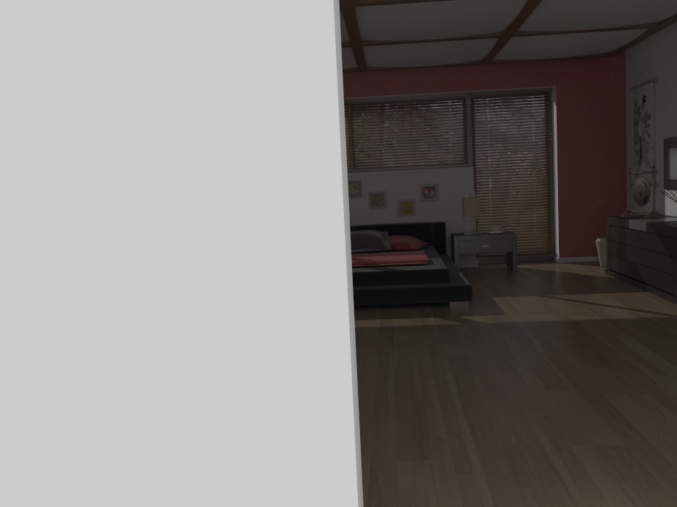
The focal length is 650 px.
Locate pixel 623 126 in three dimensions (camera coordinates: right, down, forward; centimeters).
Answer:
(335, -149, 756)

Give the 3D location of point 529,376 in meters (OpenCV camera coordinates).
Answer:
(1.02, 0.66, 3.46)

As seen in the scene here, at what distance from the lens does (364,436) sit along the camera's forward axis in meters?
2.76

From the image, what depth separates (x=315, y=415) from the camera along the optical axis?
5.20ft

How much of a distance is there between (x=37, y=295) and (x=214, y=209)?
0.49 meters

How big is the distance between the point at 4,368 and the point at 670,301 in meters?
4.99

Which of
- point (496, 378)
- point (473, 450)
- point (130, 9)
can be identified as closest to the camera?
point (130, 9)

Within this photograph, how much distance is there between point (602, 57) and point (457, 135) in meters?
1.88

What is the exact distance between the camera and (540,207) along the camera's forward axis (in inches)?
312

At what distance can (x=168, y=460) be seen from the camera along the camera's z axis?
5.35 ft

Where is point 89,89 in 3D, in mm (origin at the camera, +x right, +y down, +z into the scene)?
(-587, -389, 1542)

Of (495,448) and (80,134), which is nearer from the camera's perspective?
(80,134)

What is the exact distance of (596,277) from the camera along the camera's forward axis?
6.59 m

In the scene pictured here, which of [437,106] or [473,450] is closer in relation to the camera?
[473,450]

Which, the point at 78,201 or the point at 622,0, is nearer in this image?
the point at 78,201

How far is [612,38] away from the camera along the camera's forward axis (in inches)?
246

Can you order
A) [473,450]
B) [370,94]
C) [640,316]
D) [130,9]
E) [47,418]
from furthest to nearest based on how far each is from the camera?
1. [370,94]
2. [640,316]
3. [473,450]
4. [47,418]
5. [130,9]

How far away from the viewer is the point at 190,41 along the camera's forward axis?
151 cm

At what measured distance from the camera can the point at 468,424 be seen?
2831 mm

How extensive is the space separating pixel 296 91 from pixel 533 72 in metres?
6.75

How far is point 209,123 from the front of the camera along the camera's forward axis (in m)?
1.53

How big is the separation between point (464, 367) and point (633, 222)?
3180mm

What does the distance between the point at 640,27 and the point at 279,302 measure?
5.62 m
